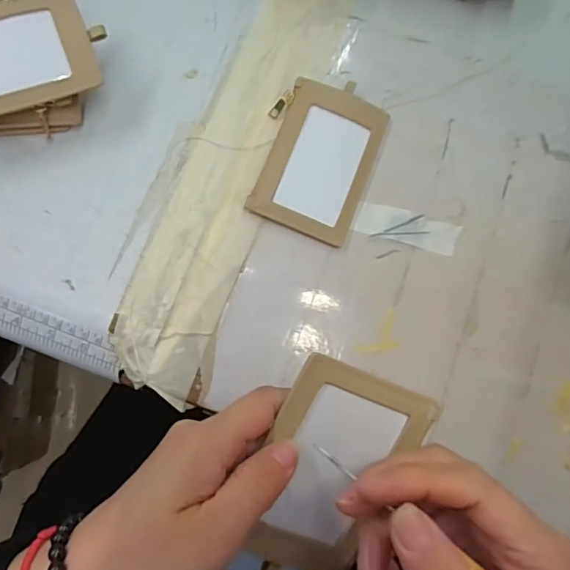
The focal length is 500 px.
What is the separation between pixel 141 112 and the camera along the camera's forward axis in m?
0.356

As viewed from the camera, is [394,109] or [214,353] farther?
[394,109]

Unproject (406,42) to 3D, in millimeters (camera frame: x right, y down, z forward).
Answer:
(87, -185, 406)

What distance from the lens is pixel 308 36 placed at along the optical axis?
1.291ft

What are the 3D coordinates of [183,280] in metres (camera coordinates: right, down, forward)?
(-0.073, -0.003, 0.338)

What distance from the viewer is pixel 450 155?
393 mm

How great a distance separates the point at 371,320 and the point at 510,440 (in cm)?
12.1

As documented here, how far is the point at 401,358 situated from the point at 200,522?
200 mm

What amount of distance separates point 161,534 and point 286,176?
246 millimetres

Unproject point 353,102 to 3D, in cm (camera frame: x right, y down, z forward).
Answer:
(4.5, -13.3, 38.0)

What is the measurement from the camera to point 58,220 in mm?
327

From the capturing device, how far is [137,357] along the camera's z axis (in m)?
0.325

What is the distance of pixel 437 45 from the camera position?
1.351 feet

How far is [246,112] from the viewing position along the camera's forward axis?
0.373 meters

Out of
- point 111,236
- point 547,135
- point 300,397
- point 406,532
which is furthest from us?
point 547,135

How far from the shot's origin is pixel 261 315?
349 mm

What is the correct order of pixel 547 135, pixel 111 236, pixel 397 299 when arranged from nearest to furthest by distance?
pixel 111 236 → pixel 397 299 → pixel 547 135

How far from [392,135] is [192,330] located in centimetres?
20.5

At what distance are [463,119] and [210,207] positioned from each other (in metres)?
0.201

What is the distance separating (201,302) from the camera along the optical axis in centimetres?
33.9

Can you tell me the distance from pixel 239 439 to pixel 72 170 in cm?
22.8

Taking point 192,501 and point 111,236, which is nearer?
point 192,501
